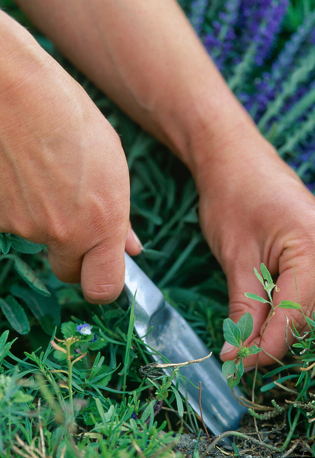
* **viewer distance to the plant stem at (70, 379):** 0.30 m
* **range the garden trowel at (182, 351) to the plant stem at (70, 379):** 0.13 m
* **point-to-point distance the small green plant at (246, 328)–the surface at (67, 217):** 0.14 m
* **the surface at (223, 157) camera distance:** 0.49 m
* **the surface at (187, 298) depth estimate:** 0.48 m
